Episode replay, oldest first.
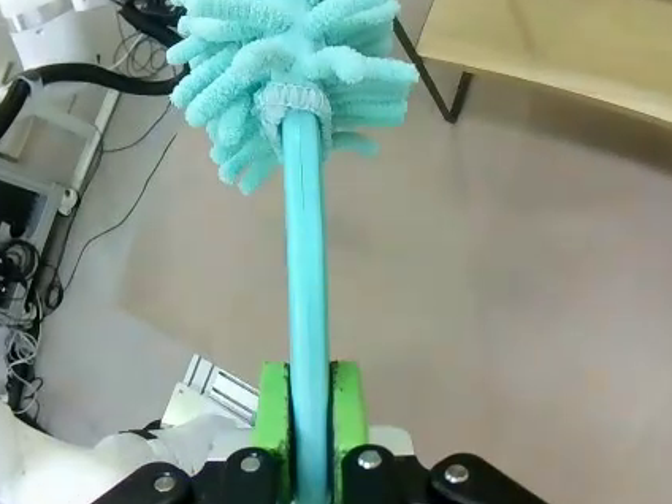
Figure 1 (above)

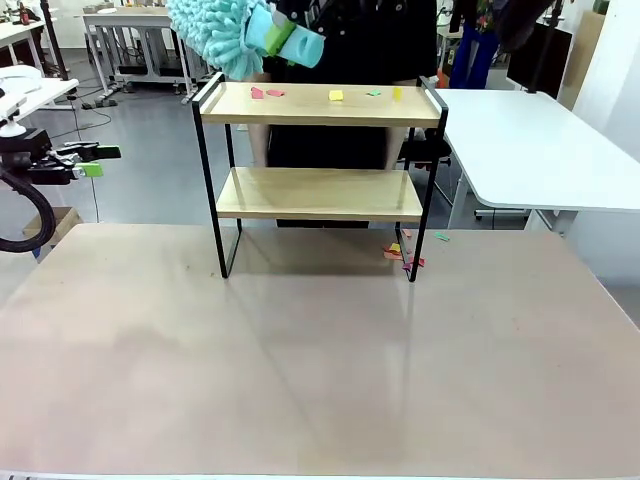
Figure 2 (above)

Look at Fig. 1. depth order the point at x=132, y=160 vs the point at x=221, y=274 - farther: the point at x=132, y=160
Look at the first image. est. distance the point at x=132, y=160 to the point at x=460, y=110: 1.66 meters
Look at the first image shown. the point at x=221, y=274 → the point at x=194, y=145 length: 0.20 meters
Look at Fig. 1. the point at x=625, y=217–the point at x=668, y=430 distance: 0.23 meters
